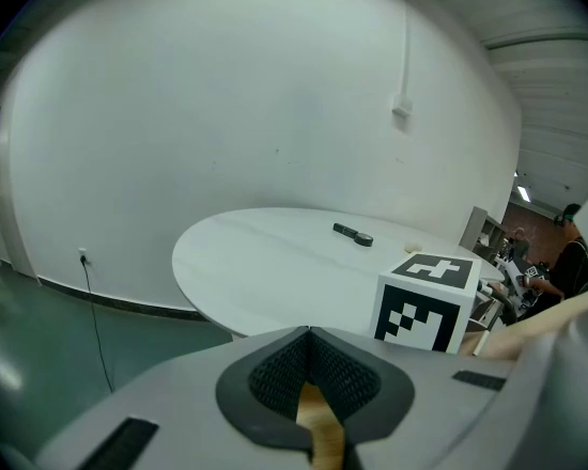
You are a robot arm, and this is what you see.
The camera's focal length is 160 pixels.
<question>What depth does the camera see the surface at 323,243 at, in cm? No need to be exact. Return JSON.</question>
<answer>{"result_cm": 36}</answer>
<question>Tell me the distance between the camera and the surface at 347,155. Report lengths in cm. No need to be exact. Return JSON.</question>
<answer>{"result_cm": 64}</answer>
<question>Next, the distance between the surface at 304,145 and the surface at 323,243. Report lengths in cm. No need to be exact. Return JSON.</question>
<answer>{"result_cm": 46}</answer>
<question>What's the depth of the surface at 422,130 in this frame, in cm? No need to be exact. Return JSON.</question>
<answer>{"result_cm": 61}</answer>
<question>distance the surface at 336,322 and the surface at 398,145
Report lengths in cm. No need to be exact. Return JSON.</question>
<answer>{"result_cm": 84}</answer>
